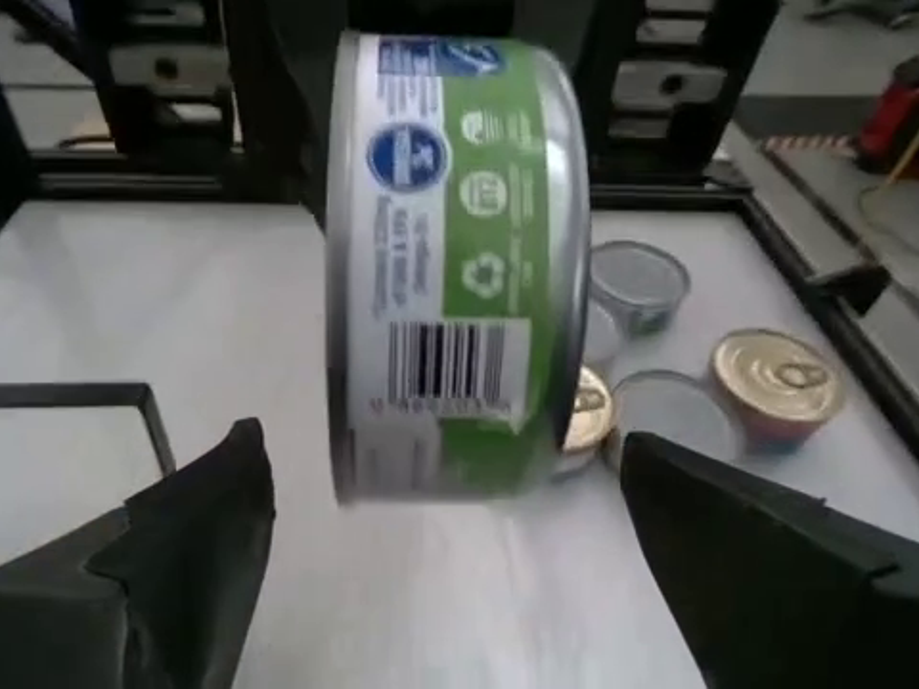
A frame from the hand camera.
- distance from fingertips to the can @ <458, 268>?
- 0.041m
